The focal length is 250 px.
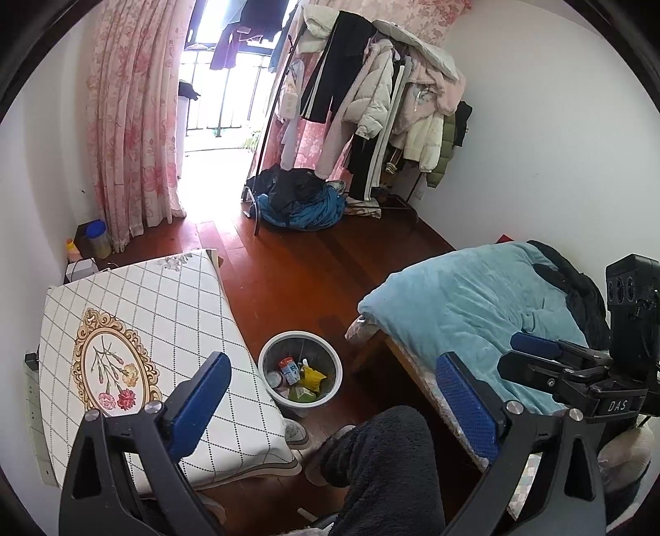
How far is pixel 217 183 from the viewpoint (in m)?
1.767

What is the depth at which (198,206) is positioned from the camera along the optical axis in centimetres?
149.4

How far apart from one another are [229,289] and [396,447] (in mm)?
991

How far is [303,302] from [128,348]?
2.809 feet

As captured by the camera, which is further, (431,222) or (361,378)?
(431,222)

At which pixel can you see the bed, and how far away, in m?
(474,305), 0.648 m

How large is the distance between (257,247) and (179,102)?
126.5 centimetres

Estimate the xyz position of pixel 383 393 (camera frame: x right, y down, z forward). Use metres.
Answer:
(0.219, 0.471, 0.973)

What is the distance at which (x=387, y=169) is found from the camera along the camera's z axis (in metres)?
1.610

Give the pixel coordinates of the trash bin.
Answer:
(300, 373)

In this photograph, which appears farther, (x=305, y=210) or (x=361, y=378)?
(x=305, y=210)

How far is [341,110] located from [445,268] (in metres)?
1.002

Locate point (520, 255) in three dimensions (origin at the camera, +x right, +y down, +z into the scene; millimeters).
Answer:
(1049, -138, 1119)

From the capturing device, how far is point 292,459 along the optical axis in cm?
41.0

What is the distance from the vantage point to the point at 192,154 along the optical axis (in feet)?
6.805

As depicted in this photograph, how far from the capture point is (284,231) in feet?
5.067

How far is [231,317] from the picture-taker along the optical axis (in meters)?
0.551

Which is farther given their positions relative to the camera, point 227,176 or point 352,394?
point 227,176

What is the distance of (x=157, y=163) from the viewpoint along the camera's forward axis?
1018 mm
